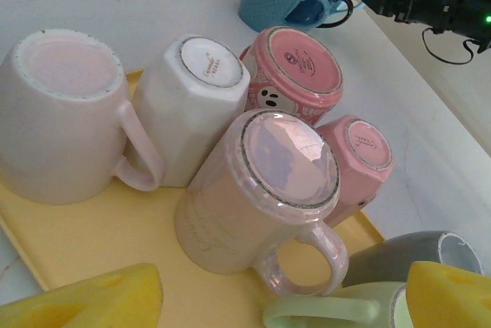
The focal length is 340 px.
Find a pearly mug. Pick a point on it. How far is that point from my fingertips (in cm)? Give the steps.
Where the fingertips would meet: pixel (284, 280), depth ≈ 9.4 cm
Pearly mug: pixel (262, 197), depth ≈ 19.1 cm
Forward = object depth − fingertip depth = 19.1 − 9.4 = 9.7 cm
Right of the fingertips ≈ -1.1 cm
Down from the fingertips ≈ -1.0 cm
Total distance = √(forward² + right² + down²) = √(9.7² + (-1.1)² + (-1.0)²) = 9.8 cm
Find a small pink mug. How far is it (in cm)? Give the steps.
Location: (361, 157)
Edge pixels: (352, 116), (361, 208)
Size in the image = √((361 − 352)² + (208 − 116)²) = 92 px
Physical size ≈ 7.5 cm
Depth = focal length × physical size ÷ size in the image = 340 × 7.5 ÷ 92 = 27.7 cm
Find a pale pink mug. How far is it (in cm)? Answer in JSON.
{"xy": [61, 118], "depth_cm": 18.1}
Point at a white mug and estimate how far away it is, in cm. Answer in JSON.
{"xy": [195, 104], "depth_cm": 21.9}
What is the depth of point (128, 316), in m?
0.075
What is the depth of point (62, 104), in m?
0.176
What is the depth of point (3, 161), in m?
0.209
